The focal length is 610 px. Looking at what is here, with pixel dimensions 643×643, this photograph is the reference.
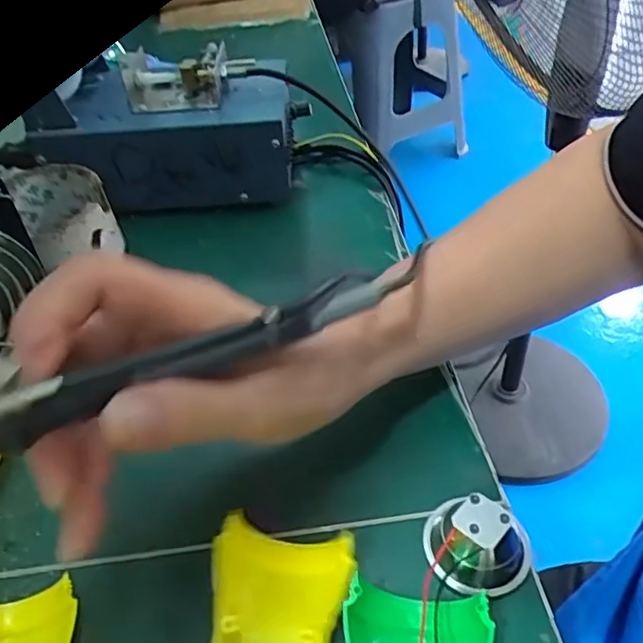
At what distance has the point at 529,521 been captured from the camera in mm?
1084

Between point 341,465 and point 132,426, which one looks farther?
point 341,465

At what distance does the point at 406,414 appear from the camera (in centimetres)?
31.9

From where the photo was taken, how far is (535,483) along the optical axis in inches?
43.52

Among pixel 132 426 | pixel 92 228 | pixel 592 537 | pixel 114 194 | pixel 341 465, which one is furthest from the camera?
pixel 592 537

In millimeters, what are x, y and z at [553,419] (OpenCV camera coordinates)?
(421, 178, 1103)

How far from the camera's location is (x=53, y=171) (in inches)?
15.76

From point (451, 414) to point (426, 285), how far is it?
0.078m

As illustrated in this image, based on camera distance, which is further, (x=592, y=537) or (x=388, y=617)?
(x=592, y=537)

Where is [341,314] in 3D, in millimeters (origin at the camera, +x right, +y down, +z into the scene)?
(7, -3, 226)

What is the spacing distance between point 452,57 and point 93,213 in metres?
1.683

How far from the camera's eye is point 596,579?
34.2cm

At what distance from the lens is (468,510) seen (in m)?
0.249

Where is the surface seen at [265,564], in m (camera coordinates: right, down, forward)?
(-0.023, 0.098, 0.245)

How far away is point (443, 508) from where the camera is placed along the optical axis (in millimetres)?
275

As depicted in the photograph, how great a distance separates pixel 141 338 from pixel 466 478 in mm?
169

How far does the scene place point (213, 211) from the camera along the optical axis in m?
0.449

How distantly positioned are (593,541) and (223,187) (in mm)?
997

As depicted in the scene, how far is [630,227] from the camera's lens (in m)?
0.312

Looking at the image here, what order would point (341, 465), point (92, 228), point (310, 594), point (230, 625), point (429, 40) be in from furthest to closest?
point (429, 40) → point (92, 228) → point (341, 465) → point (310, 594) → point (230, 625)

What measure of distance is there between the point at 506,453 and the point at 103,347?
0.960 meters

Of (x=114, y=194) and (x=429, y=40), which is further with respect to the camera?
(x=429, y=40)

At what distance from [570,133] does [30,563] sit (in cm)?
82.0
